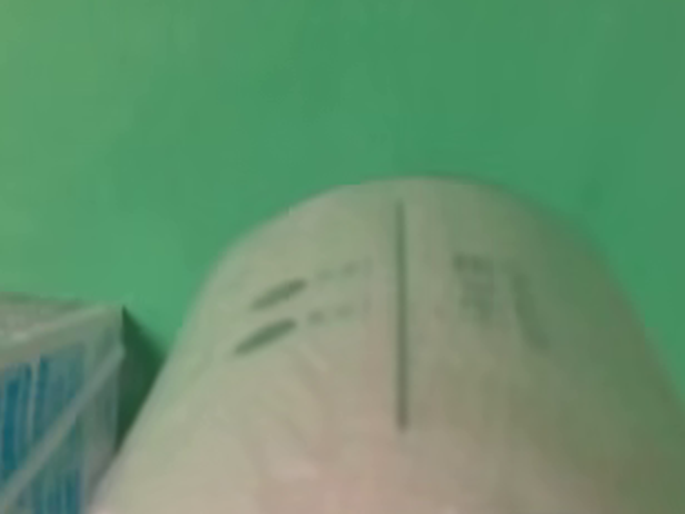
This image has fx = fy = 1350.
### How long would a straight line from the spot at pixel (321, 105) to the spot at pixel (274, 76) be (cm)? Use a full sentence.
Measured point to point, the spot at pixel (321, 105) and the spot at pixel (274, 76) are 1.3 cm apart.

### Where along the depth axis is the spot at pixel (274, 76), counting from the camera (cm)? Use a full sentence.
The distance between the lens and the spot at pixel (274, 76) is 31.8 cm.

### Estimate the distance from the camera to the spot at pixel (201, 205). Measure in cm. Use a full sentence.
From the lens, the spot at pixel (201, 205) is about 32.3 cm away.

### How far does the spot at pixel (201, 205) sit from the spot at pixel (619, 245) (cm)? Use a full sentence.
The direct distance between the spot at pixel (619, 245) and the spot at pixel (201, 205) works out to 9.8 cm.

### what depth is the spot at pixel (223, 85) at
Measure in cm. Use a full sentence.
The spot at pixel (223, 85) sits 32.0 cm from the camera.

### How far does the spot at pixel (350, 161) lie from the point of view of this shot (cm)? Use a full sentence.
The spot at pixel (350, 161) sits 31.8 cm from the camera.

